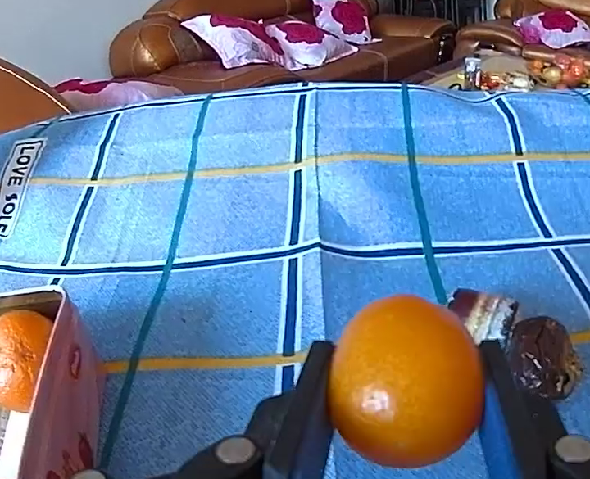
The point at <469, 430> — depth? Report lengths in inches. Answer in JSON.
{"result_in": 3.7}
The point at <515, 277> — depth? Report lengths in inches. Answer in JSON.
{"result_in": 9.9}
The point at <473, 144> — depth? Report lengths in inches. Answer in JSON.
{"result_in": 12.9}
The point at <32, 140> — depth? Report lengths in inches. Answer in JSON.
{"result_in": 14.9}
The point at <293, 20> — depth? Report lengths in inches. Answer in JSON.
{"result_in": 103.8}
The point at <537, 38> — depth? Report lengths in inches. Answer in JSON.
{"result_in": 108.5}
